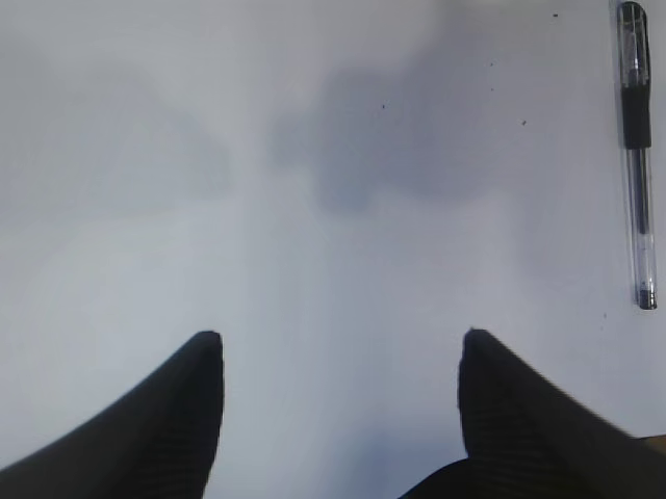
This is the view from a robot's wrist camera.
### Distance of the point at (x=446, y=257) from the lens in cm? A rough figure will do. Leave out the unit.
25

### What's the depth of the point at (x=595, y=450) in this frame in cm? A rough figure will do. Leave out the unit.
7

### Estimate the distance between the camera and the point at (x=207, y=358). Use cm. A rough figure will do. Leave out the unit.
10

